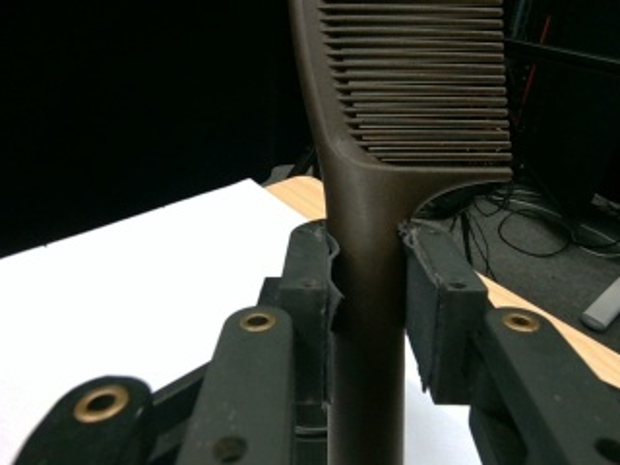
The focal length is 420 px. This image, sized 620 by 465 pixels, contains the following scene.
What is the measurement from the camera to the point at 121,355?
0.331 metres

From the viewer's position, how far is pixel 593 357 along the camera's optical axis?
1.141ft

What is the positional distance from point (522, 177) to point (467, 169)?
1.959 meters

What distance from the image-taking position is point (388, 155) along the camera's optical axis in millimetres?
99

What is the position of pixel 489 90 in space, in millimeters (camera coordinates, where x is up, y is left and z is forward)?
(35, -44, 101)

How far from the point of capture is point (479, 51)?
0.329 feet

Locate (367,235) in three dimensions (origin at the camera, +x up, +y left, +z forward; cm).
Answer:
(-0.1, -1.3, 9.7)

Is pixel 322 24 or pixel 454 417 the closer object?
pixel 322 24

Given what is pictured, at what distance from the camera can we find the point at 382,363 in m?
0.098

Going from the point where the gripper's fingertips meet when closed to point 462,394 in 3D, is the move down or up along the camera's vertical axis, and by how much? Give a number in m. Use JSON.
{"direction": "down", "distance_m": 0.024}

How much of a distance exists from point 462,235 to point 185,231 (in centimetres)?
130.0

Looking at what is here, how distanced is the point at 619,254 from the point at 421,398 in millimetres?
1529

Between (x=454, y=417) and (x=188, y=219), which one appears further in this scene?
(x=188, y=219)

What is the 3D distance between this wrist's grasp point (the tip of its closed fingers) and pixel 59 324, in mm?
336

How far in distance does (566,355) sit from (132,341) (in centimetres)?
34.0

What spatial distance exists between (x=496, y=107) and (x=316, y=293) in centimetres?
6.8

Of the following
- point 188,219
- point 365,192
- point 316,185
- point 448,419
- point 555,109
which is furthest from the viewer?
point 555,109

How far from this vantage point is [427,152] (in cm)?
10.0

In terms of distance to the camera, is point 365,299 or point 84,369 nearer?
point 365,299

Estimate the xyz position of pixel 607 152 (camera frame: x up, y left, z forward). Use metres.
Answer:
(0.245, -0.906, 1.230)

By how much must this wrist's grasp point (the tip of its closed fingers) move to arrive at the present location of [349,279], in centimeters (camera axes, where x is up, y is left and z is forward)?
(-0.5, 0.5, -1.4)

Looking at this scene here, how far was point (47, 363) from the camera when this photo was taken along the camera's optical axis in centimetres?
32.5

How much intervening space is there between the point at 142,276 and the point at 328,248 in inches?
13.91

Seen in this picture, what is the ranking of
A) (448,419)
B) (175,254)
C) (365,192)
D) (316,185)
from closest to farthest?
(365,192) → (448,419) → (175,254) → (316,185)

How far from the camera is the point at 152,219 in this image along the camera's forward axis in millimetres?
484

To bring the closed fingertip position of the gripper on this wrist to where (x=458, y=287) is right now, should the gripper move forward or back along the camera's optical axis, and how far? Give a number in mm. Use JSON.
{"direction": "back", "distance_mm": 38}

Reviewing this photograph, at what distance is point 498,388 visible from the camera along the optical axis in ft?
0.201
